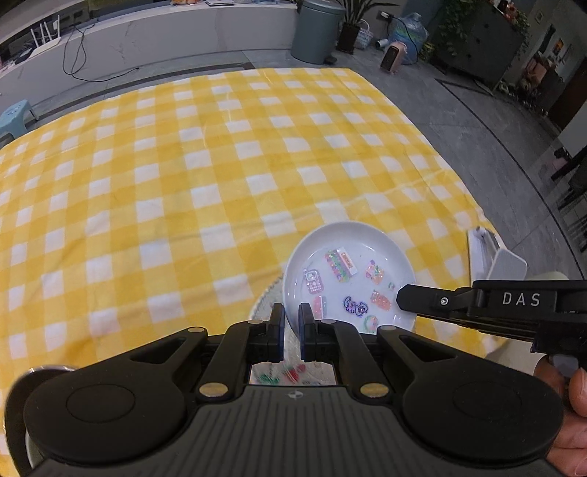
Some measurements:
Compared with the spot at (237, 333), the spot at (179, 42) is farther from the lens by 99.7 centimeters.
The spot at (498, 118) sits 178.7 centimeters from the camera.
The estimated distance from the spot at (498, 118) to the spot at (343, 80) is 233.3 centimeters.
The spot at (133, 92) sits 35.7 centimeters from the camera.
The z-distance from the camera to the spot at (343, 80) is 48.2 centimeters.
From the lens, the spot at (461, 40) is about 159.8 centimeters away.
The distance of the spot at (461, 40) from the spot at (336, 257) is about 275.4 centimeters.
The distance from the spot at (133, 92) to the spot at (237, 333) is 47.2 centimeters.
